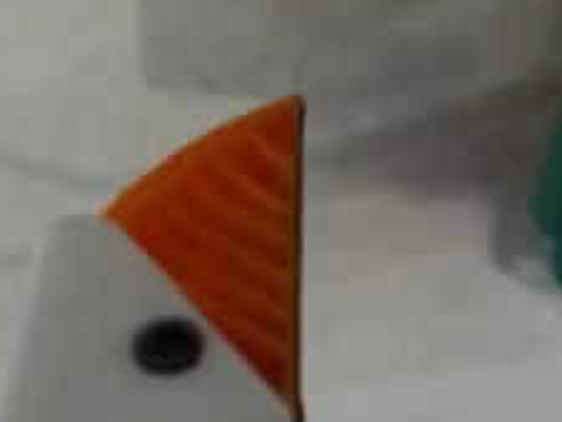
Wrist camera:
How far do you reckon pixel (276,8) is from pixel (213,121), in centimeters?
3.4 centimeters

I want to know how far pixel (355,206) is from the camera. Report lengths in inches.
9.2 inches

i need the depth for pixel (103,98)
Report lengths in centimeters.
22.7 centimeters

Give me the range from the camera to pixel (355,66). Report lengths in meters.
0.214 meters

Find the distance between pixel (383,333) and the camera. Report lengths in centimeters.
25.6 centimeters

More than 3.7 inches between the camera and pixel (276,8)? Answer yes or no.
yes

